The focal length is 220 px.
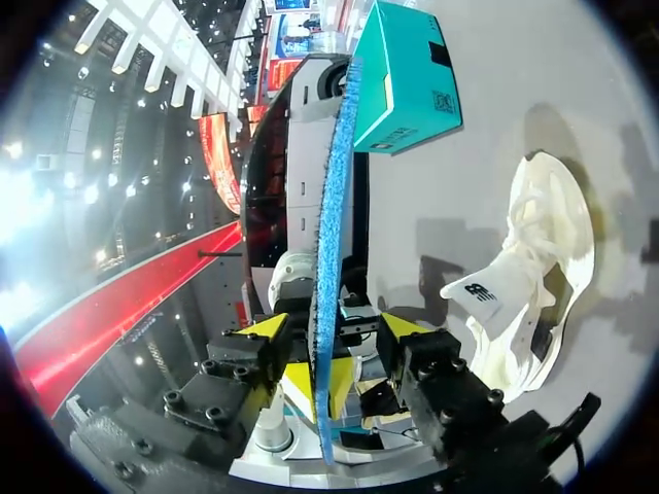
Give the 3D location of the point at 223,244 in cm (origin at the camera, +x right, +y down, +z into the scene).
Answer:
(-291.5, 20.1, 527.3)

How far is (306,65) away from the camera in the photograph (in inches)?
88.44

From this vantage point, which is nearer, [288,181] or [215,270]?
[288,181]

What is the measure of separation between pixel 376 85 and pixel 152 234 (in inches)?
204.19

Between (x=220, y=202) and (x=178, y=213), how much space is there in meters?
1.184

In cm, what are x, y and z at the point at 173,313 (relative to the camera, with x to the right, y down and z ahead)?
(-400.3, 191.0, 411.8)

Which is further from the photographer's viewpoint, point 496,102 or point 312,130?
point 312,130

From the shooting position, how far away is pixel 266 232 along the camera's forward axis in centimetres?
266.6

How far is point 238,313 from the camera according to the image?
5.496 m

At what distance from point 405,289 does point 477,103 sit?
1.693 feet

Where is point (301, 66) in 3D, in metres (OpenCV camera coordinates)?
(-0.440, -2.273, 2.241)

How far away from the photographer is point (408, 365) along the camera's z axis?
2.74 inches

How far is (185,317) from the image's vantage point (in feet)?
14.916

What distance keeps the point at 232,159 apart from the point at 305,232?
3.666 m

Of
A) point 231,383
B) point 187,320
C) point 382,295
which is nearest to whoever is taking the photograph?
point 231,383

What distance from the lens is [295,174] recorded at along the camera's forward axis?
2523 mm

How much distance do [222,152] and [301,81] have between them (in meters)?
3.470

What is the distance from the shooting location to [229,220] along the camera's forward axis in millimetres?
5214

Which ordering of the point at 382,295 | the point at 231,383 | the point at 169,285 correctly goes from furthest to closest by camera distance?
the point at 169,285 > the point at 382,295 > the point at 231,383

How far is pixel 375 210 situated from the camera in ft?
2.890

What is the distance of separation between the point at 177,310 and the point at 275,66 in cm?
703.5

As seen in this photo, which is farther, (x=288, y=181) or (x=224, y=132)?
(x=224, y=132)

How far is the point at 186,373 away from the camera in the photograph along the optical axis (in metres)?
3.961
